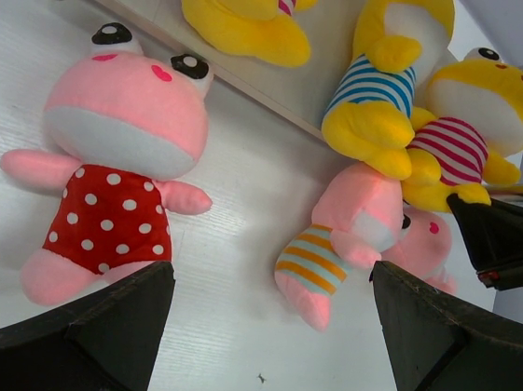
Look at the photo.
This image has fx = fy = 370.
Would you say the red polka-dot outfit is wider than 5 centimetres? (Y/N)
Y
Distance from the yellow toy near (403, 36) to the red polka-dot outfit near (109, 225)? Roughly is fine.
approximately 27 centimetres
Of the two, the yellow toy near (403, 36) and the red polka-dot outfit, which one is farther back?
the yellow toy
